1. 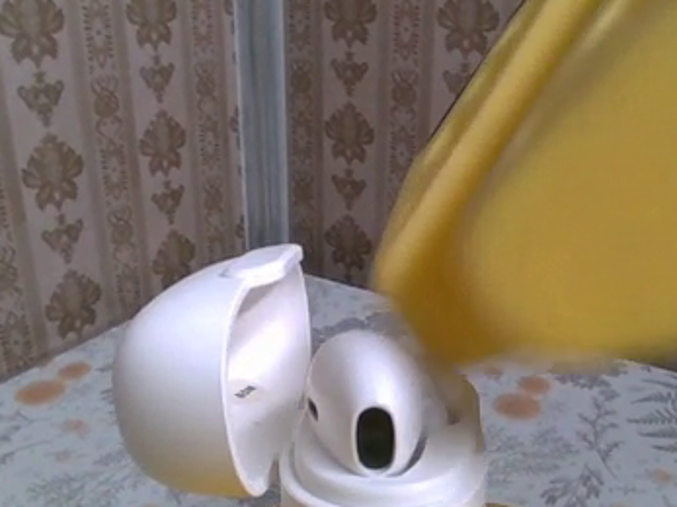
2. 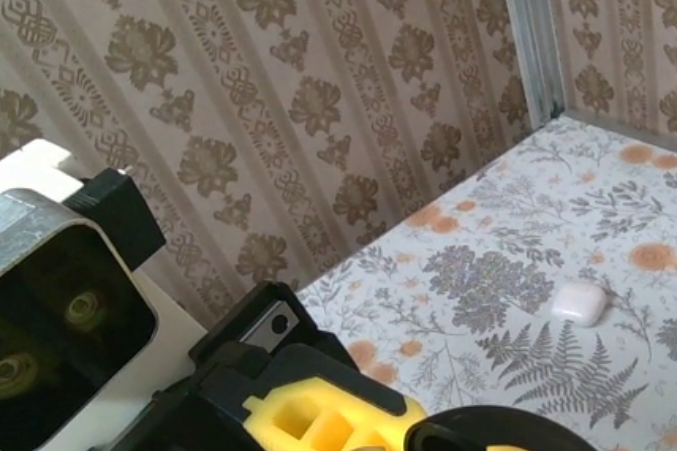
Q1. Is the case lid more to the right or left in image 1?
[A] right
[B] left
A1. B

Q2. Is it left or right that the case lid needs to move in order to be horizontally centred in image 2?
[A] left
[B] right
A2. A

